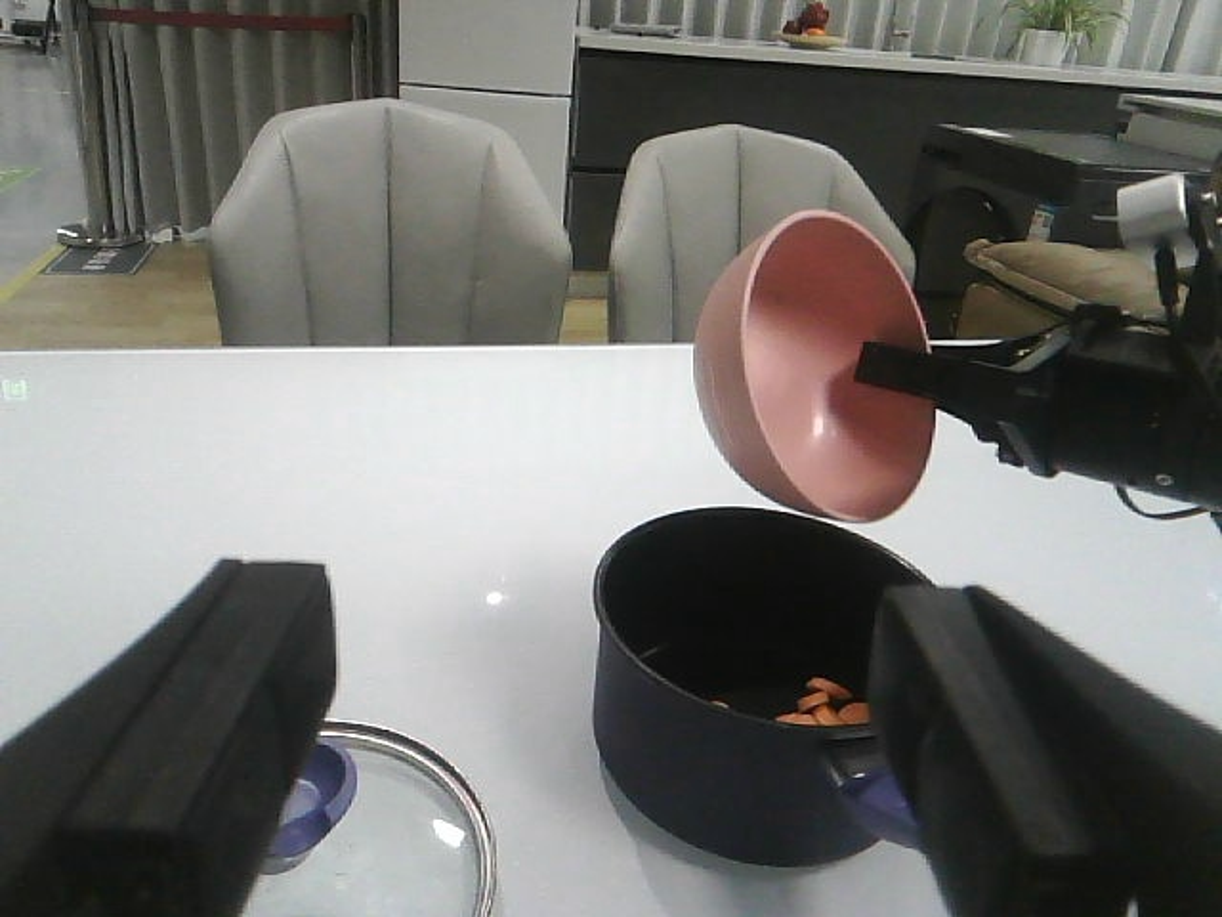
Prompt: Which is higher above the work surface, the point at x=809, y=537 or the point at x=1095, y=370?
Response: the point at x=1095, y=370

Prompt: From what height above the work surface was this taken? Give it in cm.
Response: 33.8 cm

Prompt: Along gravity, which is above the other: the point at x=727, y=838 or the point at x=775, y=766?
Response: the point at x=775, y=766

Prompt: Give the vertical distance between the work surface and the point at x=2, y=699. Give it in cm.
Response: 0.0 cm

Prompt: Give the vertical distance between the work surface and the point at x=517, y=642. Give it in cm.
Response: 0.0 cm

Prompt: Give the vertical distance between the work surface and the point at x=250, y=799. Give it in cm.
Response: 27.5 cm

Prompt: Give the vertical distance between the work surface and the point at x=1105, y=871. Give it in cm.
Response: 28.2 cm

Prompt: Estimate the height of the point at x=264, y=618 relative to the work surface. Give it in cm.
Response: 28.3 cm

